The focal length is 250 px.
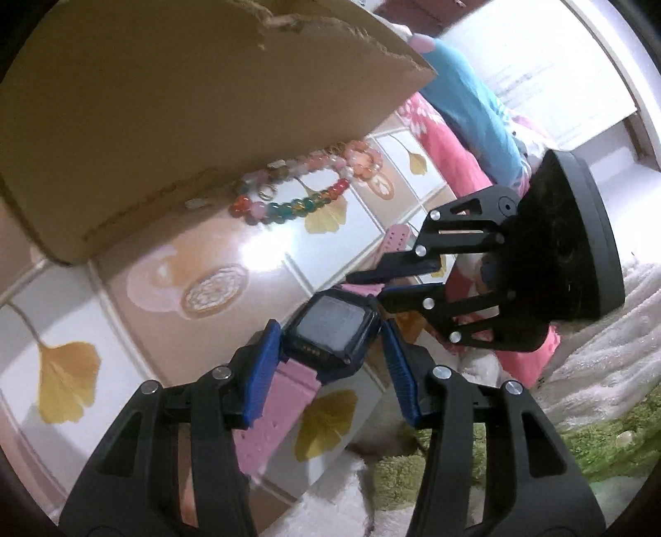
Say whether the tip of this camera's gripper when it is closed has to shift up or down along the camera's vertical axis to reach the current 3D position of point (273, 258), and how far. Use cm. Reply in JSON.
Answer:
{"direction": "up", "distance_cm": 3.7}

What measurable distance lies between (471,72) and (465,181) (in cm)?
34.0

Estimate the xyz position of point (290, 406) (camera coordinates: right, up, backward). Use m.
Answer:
(-0.018, -0.061, -0.095)

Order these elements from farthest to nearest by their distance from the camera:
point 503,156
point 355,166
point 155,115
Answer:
point 503,156 → point 355,166 → point 155,115

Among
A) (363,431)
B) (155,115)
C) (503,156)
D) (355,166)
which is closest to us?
(155,115)

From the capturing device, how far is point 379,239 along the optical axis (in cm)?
20.7

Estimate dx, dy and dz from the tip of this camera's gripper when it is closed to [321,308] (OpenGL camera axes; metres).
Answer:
(-0.005, 0.012, 0.007)

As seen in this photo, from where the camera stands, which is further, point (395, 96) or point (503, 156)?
point (503, 156)

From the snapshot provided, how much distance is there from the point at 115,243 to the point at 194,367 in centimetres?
7.2

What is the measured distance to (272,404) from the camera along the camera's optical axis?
94 mm

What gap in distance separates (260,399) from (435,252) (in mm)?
123

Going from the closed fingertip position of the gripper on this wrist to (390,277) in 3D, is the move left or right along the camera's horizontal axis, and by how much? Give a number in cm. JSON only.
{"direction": "right", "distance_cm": 3.4}

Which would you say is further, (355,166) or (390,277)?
(355,166)

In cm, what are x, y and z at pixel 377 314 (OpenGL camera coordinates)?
(2.3, -2.6, -12.4)

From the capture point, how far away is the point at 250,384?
0.240 ft

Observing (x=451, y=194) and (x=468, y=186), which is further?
(x=468, y=186)

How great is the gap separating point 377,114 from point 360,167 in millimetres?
56

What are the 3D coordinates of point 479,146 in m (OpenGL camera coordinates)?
(0.348, 0.276, -0.480)

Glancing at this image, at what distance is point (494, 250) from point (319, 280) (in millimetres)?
114

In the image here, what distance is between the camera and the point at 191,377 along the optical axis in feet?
0.310

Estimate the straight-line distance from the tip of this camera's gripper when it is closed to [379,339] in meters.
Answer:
0.051

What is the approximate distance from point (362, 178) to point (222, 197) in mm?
135

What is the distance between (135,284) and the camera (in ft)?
0.307

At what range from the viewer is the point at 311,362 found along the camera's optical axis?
0.355ft

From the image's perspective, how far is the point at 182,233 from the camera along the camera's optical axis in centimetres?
11.7

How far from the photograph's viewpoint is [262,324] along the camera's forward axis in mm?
126

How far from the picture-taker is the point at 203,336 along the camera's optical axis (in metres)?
0.106
